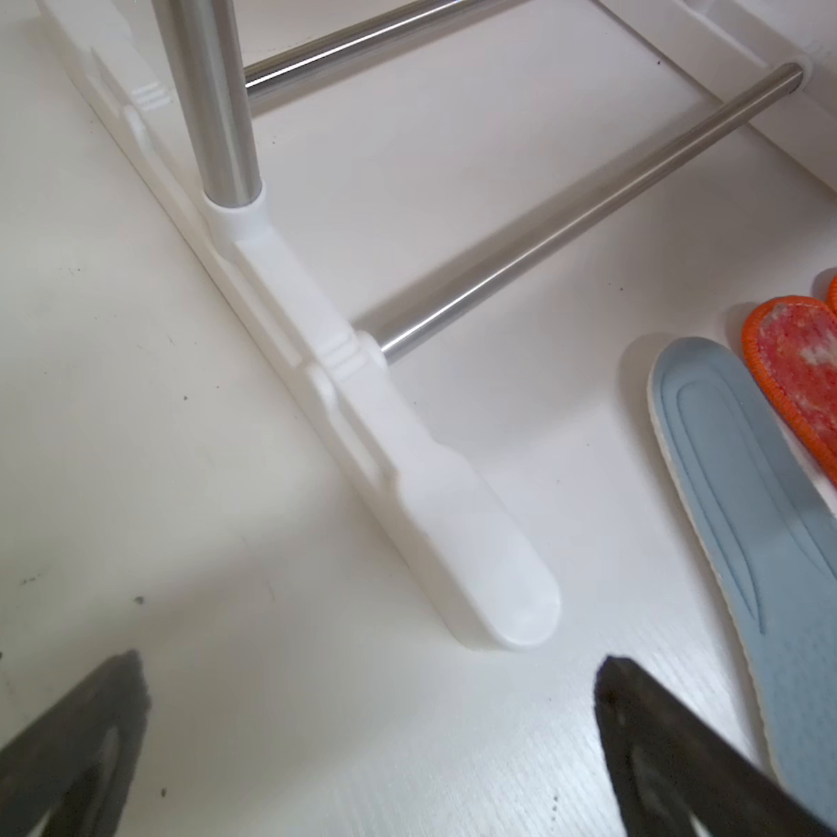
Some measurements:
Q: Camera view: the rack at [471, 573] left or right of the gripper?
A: right
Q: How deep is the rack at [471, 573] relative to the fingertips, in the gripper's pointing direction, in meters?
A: approx. 0.05 m
